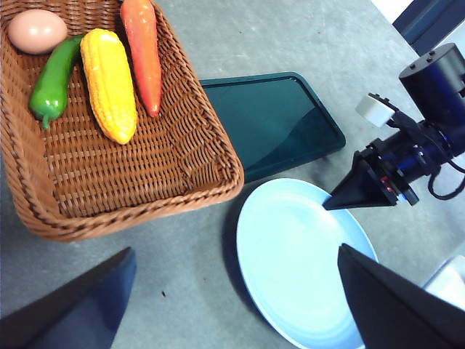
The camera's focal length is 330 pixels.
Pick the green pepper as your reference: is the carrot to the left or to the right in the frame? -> right
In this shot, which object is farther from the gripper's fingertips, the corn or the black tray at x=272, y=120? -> the black tray
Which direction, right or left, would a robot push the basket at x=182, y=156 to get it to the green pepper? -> left
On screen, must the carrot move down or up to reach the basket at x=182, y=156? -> down
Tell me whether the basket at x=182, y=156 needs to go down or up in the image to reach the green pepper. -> up
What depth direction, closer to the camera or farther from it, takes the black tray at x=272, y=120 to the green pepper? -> closer
